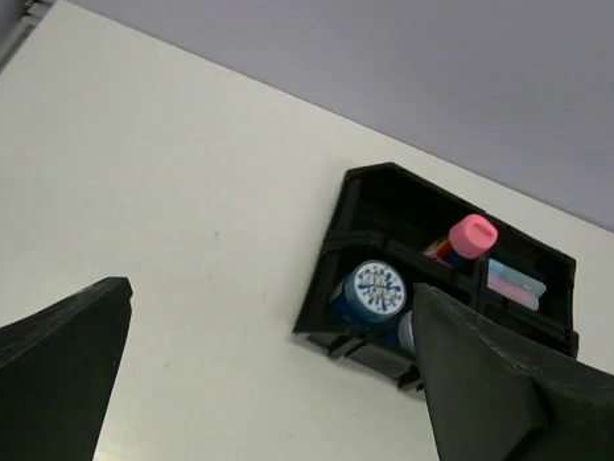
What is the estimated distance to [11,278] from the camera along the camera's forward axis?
0.48 m

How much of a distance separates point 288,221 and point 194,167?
5.17 inches

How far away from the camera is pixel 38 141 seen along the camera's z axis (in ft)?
1.85

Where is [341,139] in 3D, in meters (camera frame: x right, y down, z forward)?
(0.048, -0.130, 0.742)

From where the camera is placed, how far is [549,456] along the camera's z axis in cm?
7.1

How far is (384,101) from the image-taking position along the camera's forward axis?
73.3cm

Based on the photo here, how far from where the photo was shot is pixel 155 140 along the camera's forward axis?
62.1cm

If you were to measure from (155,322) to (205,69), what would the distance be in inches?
14.50

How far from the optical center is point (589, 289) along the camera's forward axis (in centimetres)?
78.5

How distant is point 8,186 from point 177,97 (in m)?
0.24

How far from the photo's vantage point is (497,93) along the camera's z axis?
0.69m

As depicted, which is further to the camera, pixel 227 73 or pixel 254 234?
pixel 227 73

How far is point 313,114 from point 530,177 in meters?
0.35

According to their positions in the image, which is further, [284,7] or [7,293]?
[284,7]

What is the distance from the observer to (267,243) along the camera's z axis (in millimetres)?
611

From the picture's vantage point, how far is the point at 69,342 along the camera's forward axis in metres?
0.11

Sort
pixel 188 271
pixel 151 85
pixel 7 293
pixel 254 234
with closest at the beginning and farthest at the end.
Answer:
pixel 7 293, pixel 188 271, pixel 254 234, pixel 151 85

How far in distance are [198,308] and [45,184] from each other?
211 mm

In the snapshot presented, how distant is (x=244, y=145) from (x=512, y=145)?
1.279 feet

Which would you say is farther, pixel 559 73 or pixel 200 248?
pixel 559 73

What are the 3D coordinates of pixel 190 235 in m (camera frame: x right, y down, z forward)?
(-0.131, 0.006, 0.578)

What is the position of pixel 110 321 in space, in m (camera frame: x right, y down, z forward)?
(-0.051, 0.024, 0.132)

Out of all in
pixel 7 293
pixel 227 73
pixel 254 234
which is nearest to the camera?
pixel 7 293
